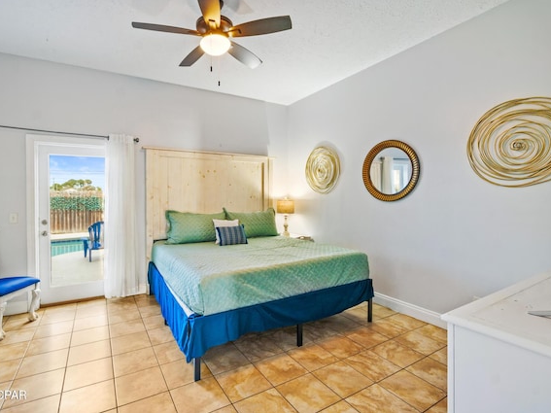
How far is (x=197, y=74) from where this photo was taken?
371 centimetres

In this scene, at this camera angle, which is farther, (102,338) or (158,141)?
(158,141)

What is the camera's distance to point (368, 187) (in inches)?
142

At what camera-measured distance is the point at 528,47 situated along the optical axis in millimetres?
2335

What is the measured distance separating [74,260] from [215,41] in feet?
10.3

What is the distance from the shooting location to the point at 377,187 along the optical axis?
3.52m

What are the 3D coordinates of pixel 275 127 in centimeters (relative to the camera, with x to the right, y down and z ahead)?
(-1, -136, 502)

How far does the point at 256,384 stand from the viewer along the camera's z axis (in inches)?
80.3

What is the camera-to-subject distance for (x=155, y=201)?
3.90 m

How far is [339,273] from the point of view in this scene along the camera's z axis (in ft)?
9.20

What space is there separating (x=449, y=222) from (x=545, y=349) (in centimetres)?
222

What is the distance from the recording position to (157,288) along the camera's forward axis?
3.26 meters

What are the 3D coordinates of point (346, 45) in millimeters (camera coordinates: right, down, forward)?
(738, -1689, 3056)

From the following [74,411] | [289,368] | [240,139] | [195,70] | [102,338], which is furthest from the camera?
[240,139]

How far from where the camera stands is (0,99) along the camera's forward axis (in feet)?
10.1

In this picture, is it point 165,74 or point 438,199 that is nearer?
point 438,199

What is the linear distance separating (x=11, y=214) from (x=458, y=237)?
4688 mm

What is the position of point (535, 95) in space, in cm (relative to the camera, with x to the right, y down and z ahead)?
(200, -85, 229)

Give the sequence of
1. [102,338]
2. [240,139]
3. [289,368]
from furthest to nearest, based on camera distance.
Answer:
[240,139]
[102,338]
[289,368]

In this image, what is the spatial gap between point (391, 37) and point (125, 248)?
3.85 meters

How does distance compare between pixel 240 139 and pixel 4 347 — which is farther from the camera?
pixel 240 139

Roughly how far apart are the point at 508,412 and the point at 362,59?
3.43m

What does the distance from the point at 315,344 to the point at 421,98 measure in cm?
266
